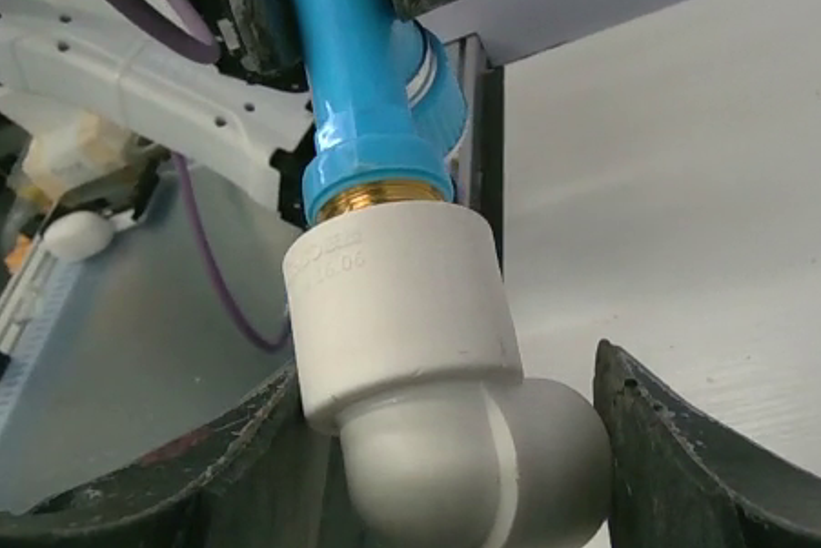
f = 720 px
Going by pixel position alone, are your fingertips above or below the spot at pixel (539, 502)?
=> Above.
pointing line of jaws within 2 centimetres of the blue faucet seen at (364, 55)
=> No.
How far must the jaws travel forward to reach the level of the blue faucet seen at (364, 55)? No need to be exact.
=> 4 centimetres.
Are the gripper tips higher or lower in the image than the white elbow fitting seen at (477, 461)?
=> Higher.
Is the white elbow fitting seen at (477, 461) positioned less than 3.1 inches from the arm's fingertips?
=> Yes.
